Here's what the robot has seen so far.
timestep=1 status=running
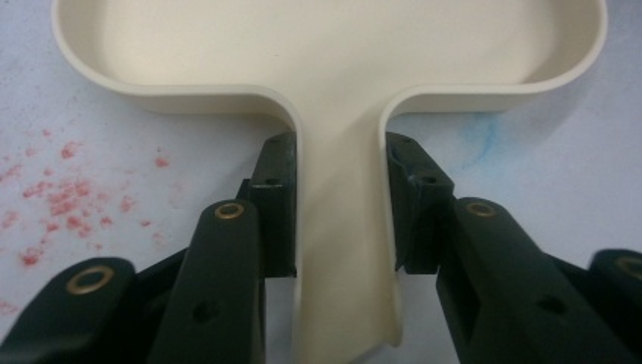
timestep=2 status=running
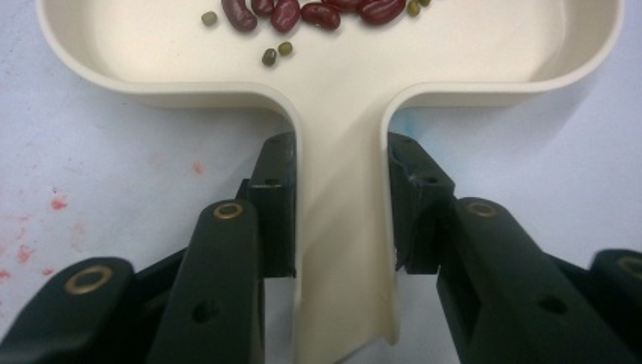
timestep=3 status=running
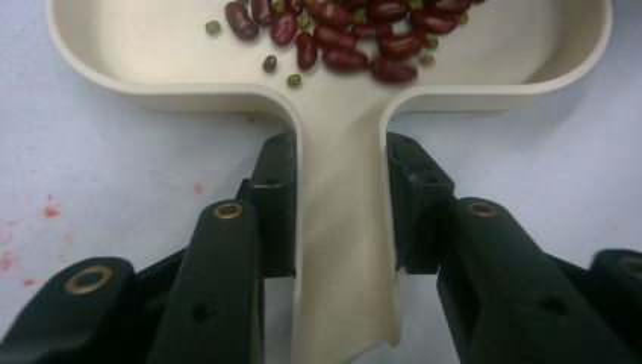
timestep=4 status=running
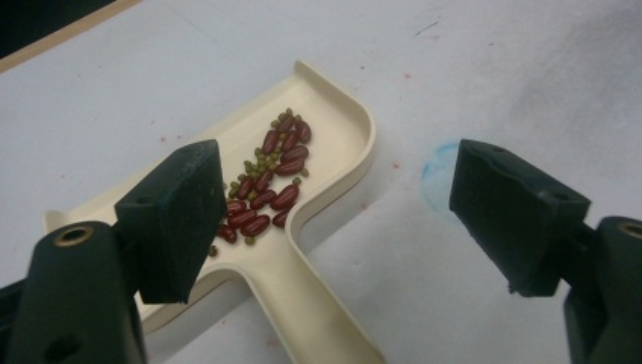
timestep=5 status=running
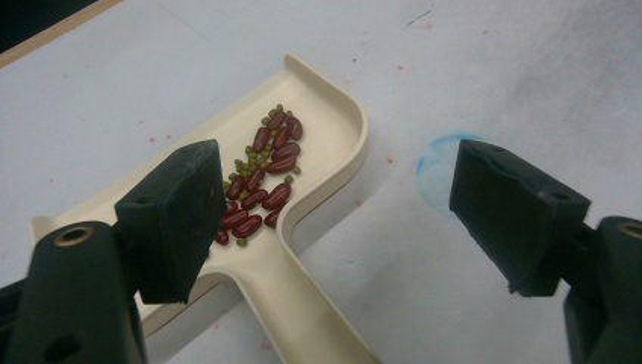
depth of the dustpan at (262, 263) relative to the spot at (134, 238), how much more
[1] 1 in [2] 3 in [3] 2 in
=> 2
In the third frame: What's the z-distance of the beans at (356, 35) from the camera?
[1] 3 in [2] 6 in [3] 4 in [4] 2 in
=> 3
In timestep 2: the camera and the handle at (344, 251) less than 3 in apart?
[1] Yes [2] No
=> 2
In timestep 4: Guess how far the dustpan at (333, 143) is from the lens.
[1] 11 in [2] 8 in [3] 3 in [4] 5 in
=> 2
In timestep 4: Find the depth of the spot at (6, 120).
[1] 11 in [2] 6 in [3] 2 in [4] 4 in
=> 1
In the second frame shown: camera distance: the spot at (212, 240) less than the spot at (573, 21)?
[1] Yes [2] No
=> 1
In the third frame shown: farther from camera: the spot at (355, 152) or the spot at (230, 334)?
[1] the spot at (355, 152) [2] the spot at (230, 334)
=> 1
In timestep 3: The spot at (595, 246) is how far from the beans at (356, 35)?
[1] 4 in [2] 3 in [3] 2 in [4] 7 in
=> 1
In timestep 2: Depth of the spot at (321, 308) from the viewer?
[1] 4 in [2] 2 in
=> 1
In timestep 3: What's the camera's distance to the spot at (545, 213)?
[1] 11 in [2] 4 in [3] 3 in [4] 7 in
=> 2
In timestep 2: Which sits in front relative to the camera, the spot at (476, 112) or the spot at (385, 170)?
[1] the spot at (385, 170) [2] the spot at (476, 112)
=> 1
